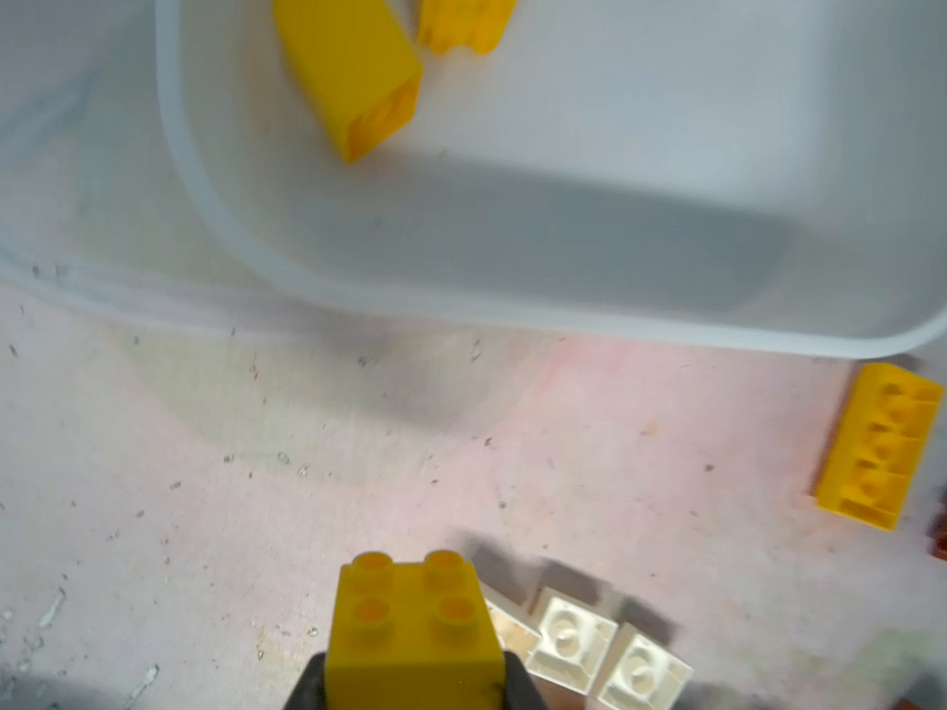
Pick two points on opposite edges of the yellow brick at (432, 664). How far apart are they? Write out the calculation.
True size ≈ 3.0 cm
Opposite edges: (325, 664), (503, 664)
Size in pixels = 503 − 325 = 178 px
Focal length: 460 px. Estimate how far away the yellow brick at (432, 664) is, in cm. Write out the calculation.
Depth = focal length × true size ÷ size in pixels = 460 × 3.0 ÷ 178 = 7.8 cm
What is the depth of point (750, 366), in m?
0.204
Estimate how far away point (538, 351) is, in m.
0.193
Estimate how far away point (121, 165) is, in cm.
17.1
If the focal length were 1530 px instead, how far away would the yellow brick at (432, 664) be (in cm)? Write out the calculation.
Depth = focal length × true size ÷ size in pixels = 1530 × 3.0 ÷ 178 = 25.8 cm
